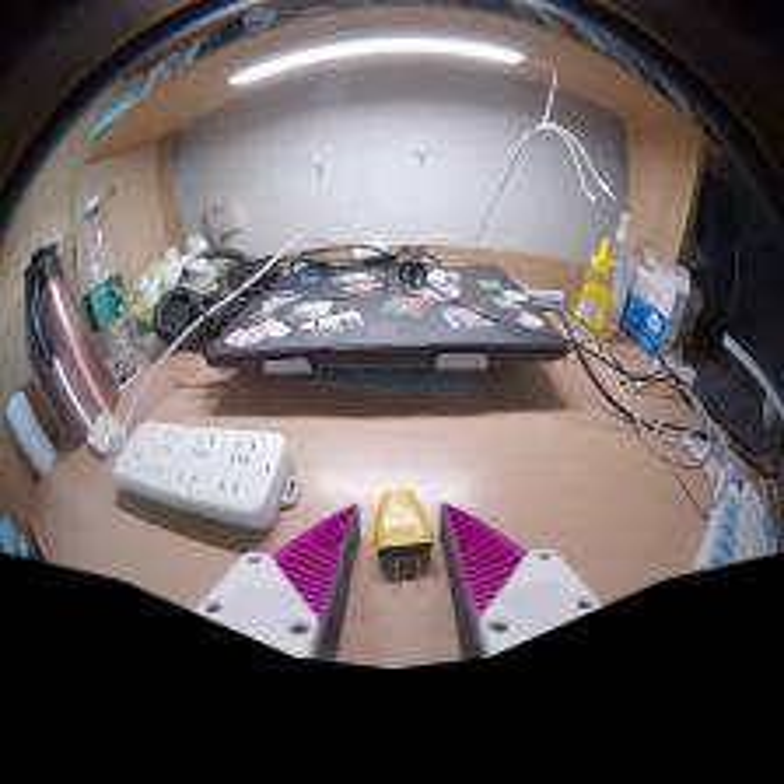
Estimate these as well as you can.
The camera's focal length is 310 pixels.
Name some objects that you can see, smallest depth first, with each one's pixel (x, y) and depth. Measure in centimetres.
white power strip: [225, 474], 18.8 cm
black laptop with stickers: [330, 316], 30.1 cm
clear plastic bottle: [621, 246], 33.8 cm
yellow bottle: [593, 306], 35.3 cm
black headphones: [183, 306], 40.0 cm
white wall hook: [421, 148], 48.1 cm

